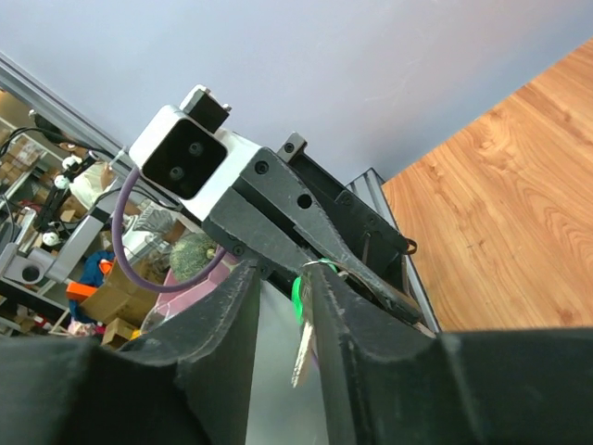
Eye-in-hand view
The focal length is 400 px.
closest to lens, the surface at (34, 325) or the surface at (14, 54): The surface at (14, 54).
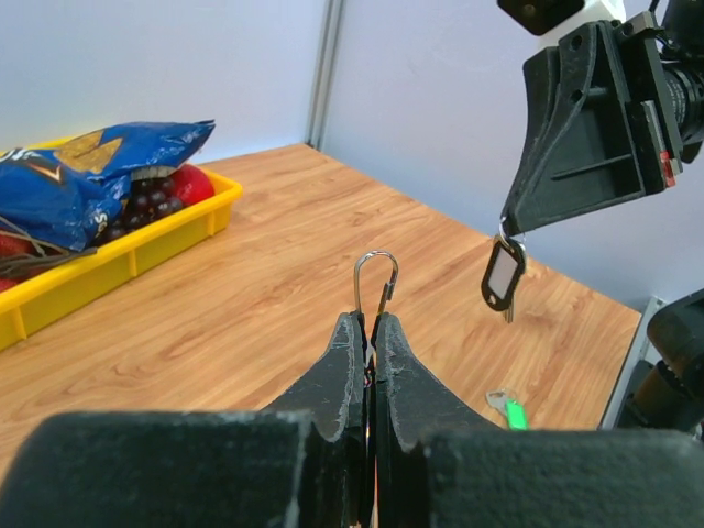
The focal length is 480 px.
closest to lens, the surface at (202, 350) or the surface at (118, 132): The surface at (202, 350).
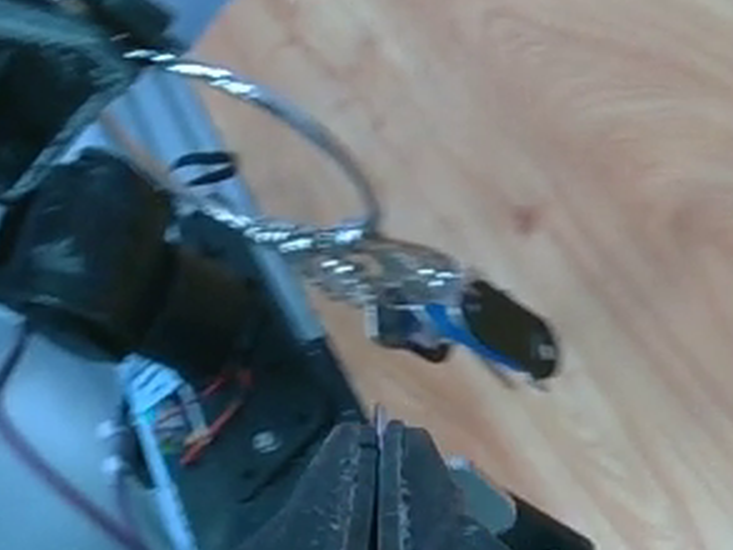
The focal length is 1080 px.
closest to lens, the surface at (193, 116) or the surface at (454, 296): The surface at (454, 296).
